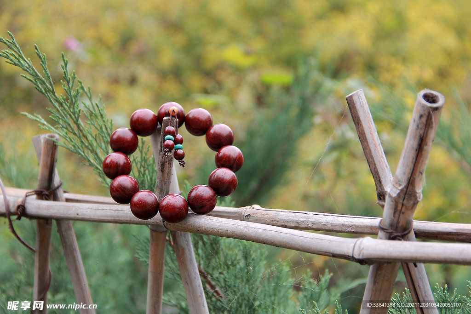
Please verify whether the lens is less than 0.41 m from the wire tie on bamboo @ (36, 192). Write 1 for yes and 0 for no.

1

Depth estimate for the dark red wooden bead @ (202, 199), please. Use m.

approx. 0.255 m

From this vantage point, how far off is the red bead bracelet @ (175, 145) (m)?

approx. 0.253 m

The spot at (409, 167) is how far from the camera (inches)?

approx. 7.7 in

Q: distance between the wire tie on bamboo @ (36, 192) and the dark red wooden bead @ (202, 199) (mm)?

approx. 143 mm

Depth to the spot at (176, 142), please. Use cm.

approx. 25.2 cm

